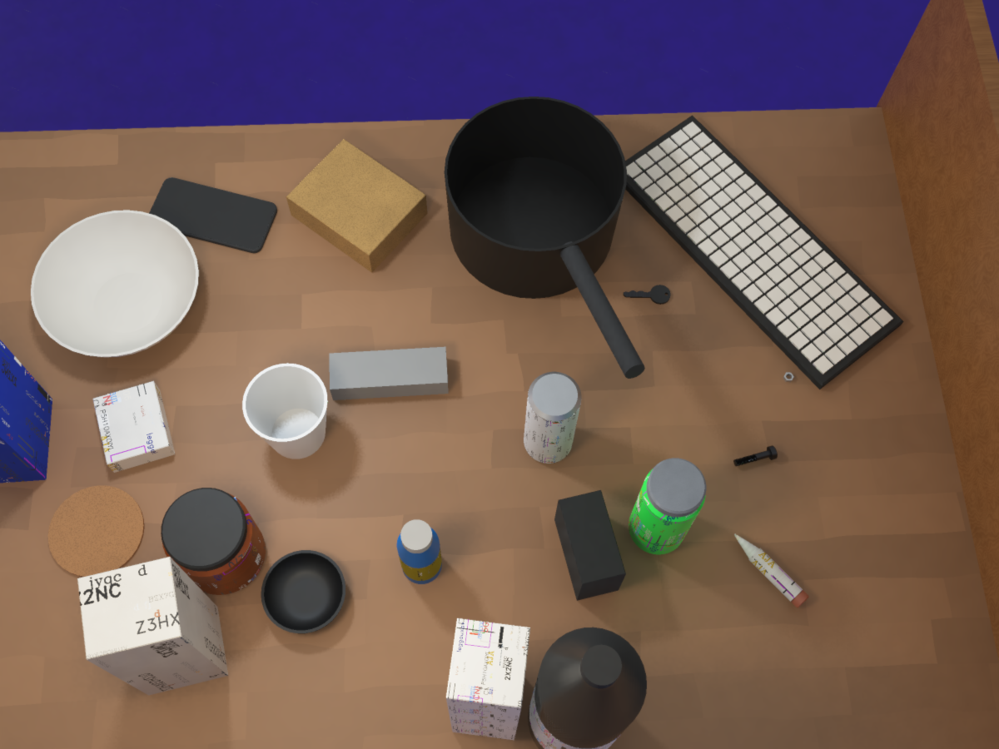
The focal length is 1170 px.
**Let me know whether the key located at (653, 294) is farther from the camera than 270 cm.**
no

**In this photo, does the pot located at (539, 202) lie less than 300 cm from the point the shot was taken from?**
yes

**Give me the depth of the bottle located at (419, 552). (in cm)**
112 cm

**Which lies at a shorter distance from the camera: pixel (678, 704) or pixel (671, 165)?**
pixel (678, 704)

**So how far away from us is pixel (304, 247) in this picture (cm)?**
137 cm

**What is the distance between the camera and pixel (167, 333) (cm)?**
126 cm

